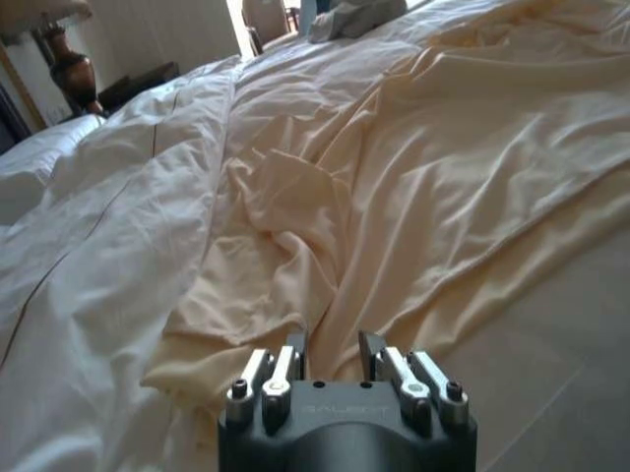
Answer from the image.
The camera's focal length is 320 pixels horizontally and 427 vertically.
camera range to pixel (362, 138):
22.2 in
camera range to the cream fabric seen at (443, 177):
15.8 in
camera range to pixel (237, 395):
5.0 in
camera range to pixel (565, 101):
16.9 in
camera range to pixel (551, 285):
9.9 in
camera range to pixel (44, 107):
71.8 in
